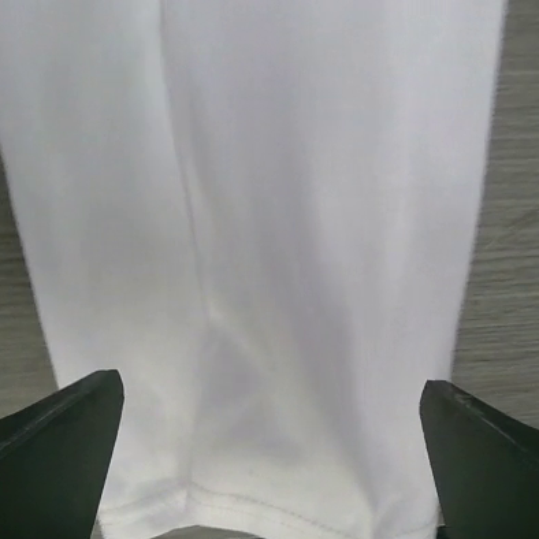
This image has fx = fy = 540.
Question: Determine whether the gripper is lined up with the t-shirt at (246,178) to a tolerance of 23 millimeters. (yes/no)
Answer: yes

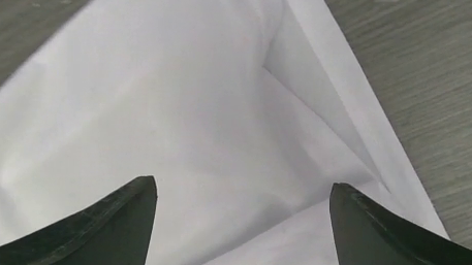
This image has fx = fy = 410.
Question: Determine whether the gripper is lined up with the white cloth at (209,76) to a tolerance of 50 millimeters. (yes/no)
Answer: yes

